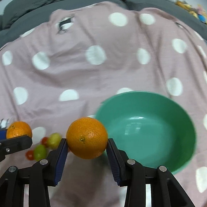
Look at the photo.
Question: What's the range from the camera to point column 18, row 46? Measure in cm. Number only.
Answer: 31.0

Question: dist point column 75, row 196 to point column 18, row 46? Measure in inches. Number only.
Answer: 21.0

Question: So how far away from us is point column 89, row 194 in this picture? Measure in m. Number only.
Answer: 0.139

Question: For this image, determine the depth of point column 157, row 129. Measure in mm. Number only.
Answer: 254

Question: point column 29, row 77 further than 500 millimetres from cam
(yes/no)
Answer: No.

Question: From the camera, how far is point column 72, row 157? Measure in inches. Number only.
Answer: 8.2

